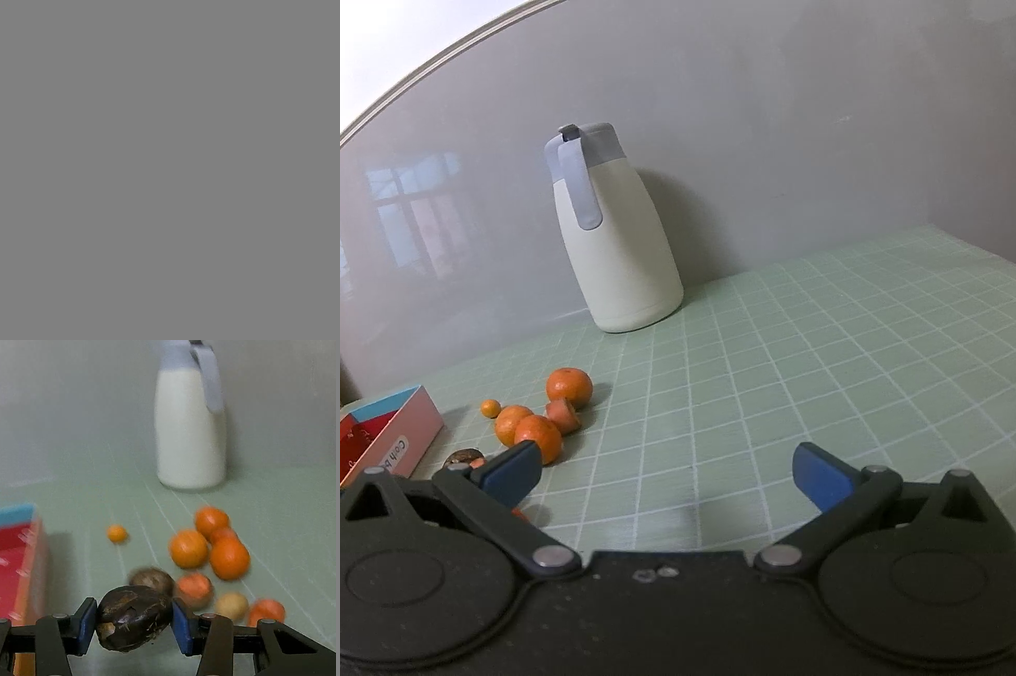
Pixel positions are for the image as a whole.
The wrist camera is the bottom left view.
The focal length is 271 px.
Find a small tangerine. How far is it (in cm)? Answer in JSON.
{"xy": [116, 533], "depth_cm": 32.5}
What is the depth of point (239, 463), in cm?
57.9
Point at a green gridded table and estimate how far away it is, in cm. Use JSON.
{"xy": [297, 542], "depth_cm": 29.8}
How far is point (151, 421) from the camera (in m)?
0.516
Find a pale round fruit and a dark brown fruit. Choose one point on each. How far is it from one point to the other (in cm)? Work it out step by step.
Pale round fruit: at (231, 606), depth ~ 19.6 cm
Dark brown fruit: at (133, 616), depth ~ 12.1 cm
Difference across the image ~ 7.7 cm
Depth difference = 19.6 - 12.1 = 7.5 cm
Straight-line distance = sqrt(difference across the image**2 + depth difference**2) = sqrt(7.7**2 + 7.5**2) = 10.7 cm
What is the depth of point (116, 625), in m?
0.120
